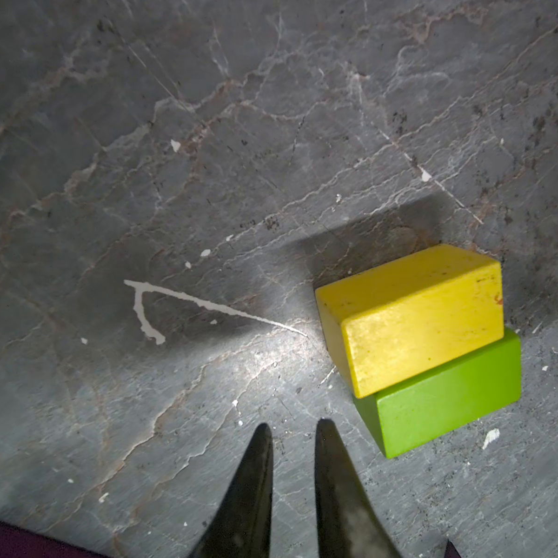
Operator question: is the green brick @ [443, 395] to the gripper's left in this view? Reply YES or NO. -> NO
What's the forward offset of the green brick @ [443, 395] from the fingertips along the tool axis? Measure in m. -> about 0.018 metres
